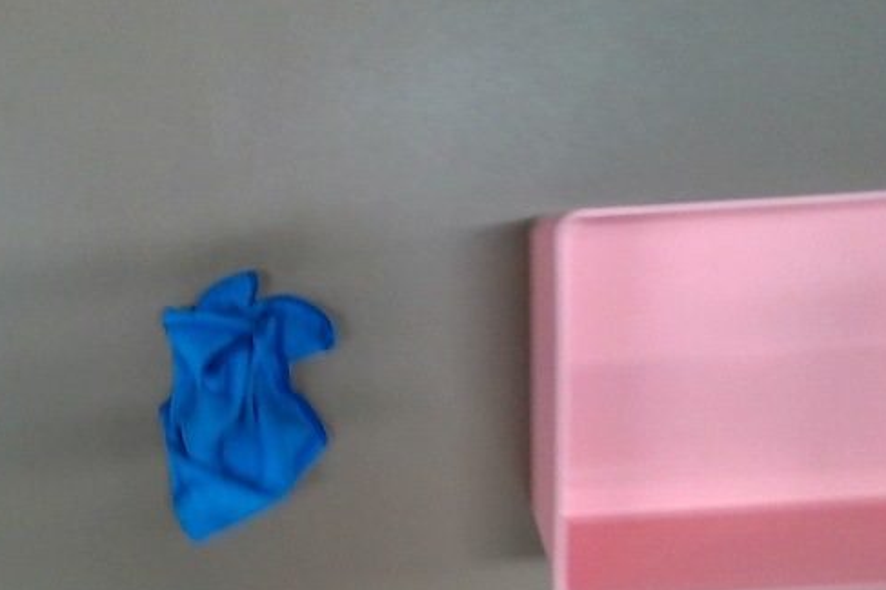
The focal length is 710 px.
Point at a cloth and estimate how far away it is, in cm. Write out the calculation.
Location: (242, 436)
Endpoints: (245, 517), (250, 271)
Size in pixels = √((250 - 245)² + (517 - 271)²) = 246 px
Real size ≈ 17.3 cm
Depth = focal length · real size / size in pixels = 710 · 17.3 / 246 = 49.9 cm
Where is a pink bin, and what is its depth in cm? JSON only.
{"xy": [737, 354], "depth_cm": 47.9}
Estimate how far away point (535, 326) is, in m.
0.466
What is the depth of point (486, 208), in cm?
45.5
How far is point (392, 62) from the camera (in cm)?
43.2
